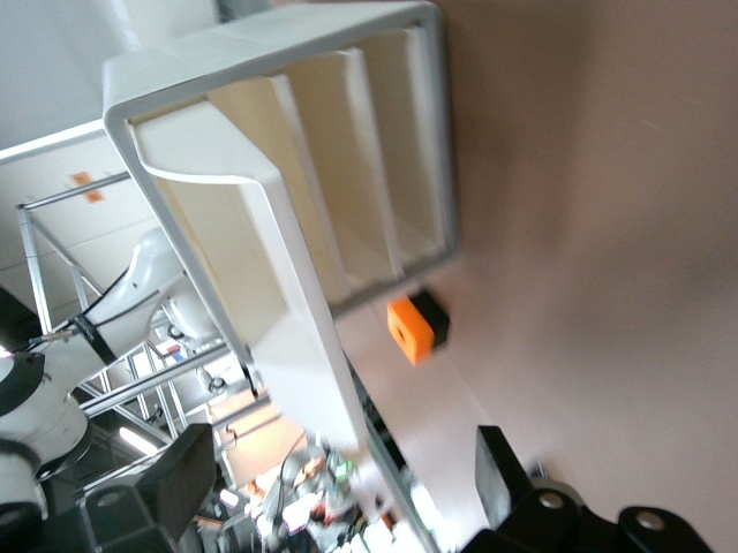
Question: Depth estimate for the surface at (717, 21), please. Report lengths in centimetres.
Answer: 22.3 cm

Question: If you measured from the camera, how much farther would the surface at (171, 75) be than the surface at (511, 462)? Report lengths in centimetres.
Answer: 23.8 cm

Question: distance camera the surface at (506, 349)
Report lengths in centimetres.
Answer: 54.6 cm

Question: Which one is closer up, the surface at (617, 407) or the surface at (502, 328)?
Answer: The surface at (617, 407)

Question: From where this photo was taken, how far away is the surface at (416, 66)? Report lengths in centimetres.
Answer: 42.1 cm

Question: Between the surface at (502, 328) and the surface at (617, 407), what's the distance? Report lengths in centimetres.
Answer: 15.7 cm

